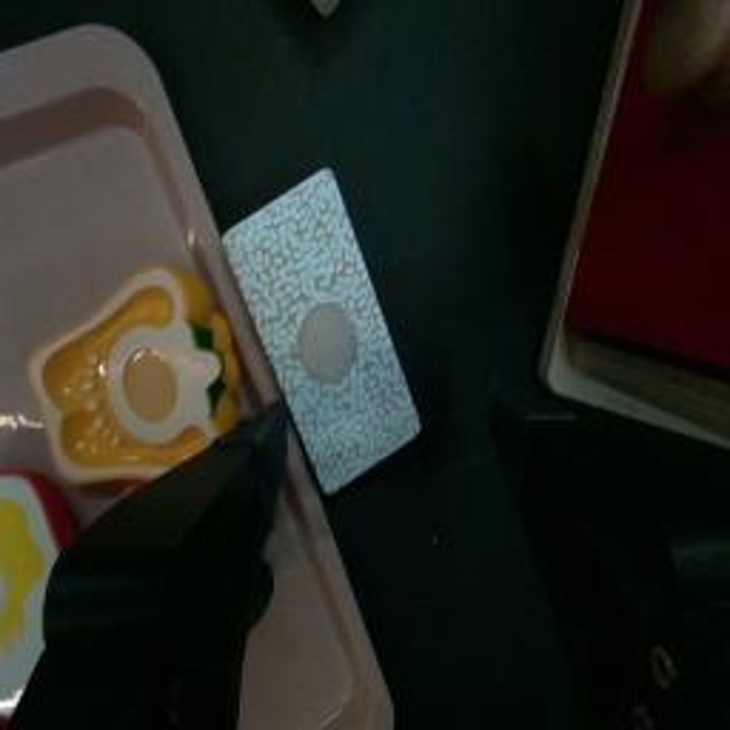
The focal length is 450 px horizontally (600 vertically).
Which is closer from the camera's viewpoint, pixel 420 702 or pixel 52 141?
pixel 52 141

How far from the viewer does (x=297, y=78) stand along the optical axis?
0.146m

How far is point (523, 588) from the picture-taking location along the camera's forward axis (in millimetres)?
178

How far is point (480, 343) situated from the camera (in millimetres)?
164

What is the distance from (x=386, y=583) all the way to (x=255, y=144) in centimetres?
12.6

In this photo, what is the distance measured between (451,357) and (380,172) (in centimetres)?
5.5

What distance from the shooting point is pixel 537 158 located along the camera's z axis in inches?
6.30

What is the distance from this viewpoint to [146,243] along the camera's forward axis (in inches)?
5.42

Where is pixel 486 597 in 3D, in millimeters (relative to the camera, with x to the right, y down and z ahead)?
(48, 68, 176)

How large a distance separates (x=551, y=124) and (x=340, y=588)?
145mm

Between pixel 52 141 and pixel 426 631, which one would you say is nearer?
pixel 52 141

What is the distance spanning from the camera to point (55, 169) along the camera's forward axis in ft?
0.435

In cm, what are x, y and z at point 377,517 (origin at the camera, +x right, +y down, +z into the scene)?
(0.5, 4.2, 16.6)

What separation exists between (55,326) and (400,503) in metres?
0.122

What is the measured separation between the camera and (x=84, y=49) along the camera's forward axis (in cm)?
12.3

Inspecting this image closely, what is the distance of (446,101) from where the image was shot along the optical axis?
15.4 centimetres

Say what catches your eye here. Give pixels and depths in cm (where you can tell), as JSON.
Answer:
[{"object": "rice", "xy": [340, 363]}, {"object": "pink tray", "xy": [129, 175], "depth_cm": 13.5}]
